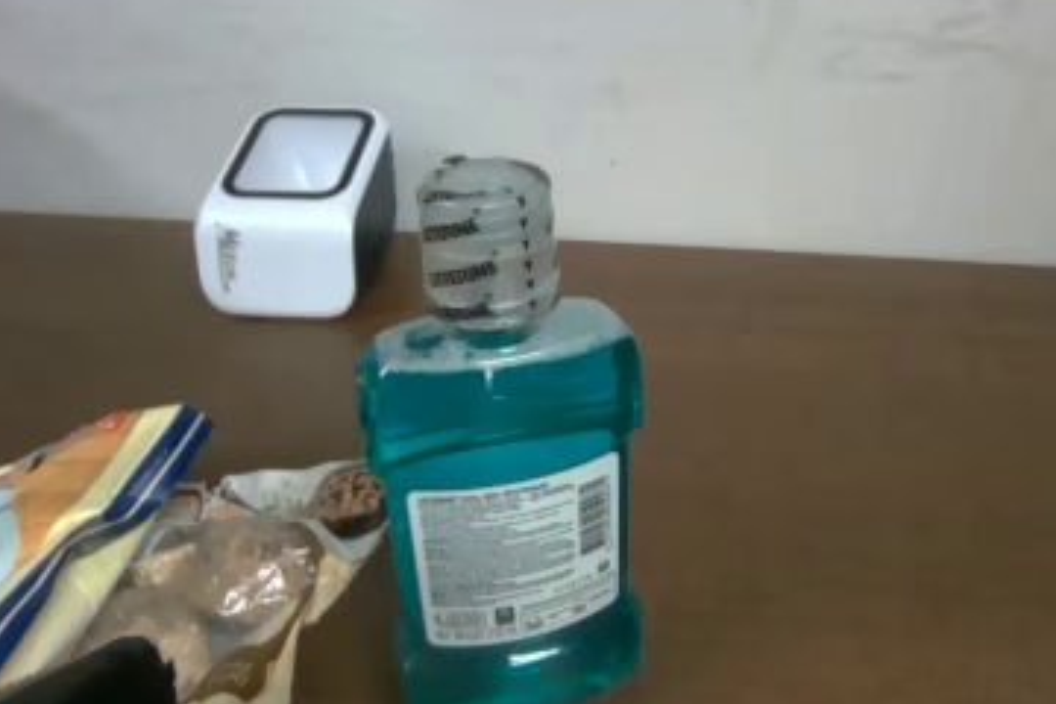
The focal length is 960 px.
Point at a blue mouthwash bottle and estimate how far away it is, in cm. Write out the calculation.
Position in the image: (500, 379)
Endpoints: (367, 450), (633, 431)
Span in pixels = √((633 − 367)² + (450 − 431)²) = 267 px
Physical span ≈ 6.9 cm
Depth = focal length × physical span / span in pixels = 960 × 6.9 / 267 = 24.8 cm
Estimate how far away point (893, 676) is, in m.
0.313
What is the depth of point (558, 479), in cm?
25.0
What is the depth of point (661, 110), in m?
0.592
